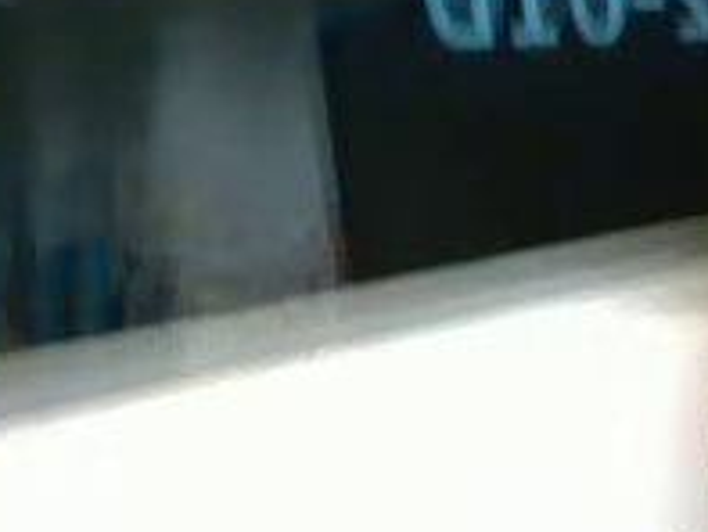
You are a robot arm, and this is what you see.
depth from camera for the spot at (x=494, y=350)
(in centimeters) 88.2cm
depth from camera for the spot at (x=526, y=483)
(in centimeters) 88.9cm
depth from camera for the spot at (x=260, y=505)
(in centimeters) 77.5cm
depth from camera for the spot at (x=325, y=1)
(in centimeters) 84.7cm
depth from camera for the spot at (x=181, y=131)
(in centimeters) 78.6cm
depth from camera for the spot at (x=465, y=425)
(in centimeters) 86.4cm
